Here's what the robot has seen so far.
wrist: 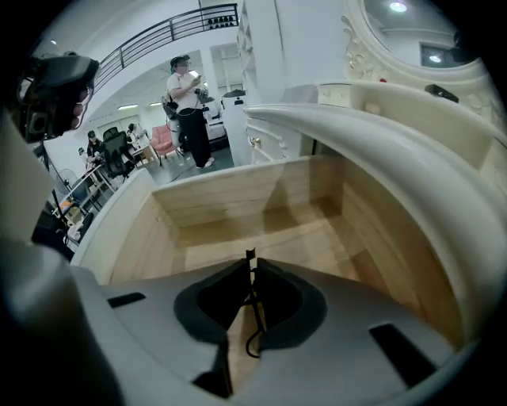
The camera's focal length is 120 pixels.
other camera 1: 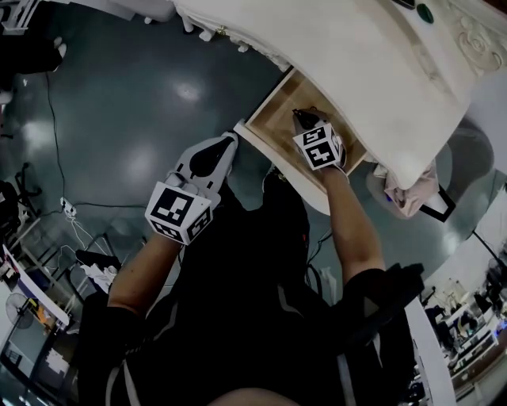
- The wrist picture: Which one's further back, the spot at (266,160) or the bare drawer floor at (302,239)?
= spot at (266,160)
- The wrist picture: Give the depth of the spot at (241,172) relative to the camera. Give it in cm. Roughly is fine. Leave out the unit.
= 13
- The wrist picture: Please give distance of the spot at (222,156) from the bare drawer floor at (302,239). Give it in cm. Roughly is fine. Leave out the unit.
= 213
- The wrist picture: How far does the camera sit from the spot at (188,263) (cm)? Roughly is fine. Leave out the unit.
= 14
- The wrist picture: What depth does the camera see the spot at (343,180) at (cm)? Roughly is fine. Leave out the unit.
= 14
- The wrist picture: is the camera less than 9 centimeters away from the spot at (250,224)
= No.
